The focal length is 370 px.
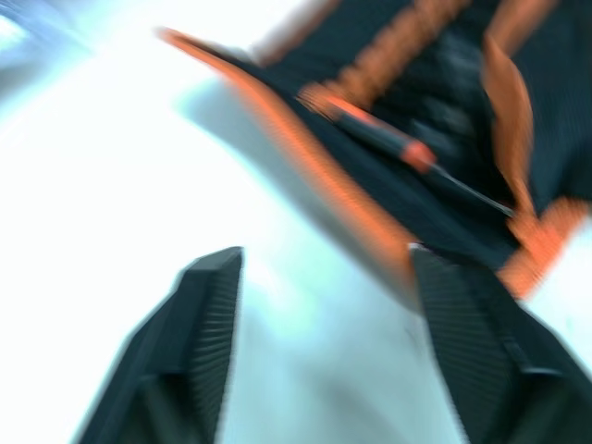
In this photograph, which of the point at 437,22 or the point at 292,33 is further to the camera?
the point at 292,33

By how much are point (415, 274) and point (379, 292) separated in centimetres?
2.8

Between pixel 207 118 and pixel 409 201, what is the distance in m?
0.11

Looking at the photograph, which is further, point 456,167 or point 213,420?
point 456,167

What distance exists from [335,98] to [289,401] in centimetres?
10.5

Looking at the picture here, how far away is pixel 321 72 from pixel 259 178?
51 millimetres

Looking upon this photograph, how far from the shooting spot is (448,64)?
0.13 m

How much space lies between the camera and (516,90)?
0.11 meters

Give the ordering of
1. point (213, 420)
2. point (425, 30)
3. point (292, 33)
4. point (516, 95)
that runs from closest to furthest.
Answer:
point (213, 420), point (516, 95), point (425, 30), point (292, 33)

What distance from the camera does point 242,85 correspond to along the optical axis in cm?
11.8

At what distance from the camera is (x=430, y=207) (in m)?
0.12

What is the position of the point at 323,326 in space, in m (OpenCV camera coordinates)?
(0.009, 0.033, 0.116)

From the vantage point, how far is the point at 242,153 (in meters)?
0.17

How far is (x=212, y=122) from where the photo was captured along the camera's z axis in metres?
0.18

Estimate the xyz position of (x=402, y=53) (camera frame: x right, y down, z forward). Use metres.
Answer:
(0.042, -0.066, 0.143)

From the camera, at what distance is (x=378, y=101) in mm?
141

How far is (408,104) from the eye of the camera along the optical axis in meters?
0.14

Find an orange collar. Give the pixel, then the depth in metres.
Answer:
(419, 156), 0.118 metres
